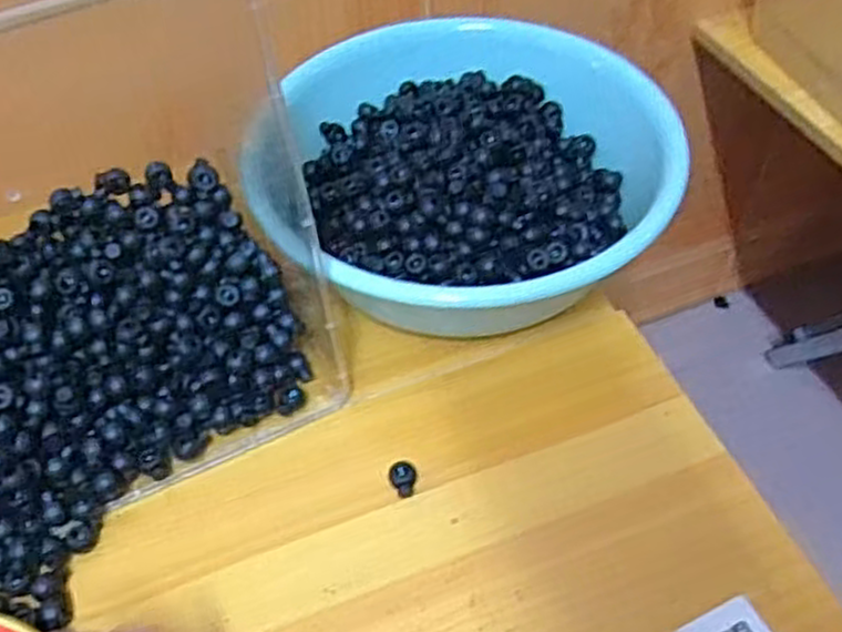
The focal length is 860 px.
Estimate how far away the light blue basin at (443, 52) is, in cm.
63.9
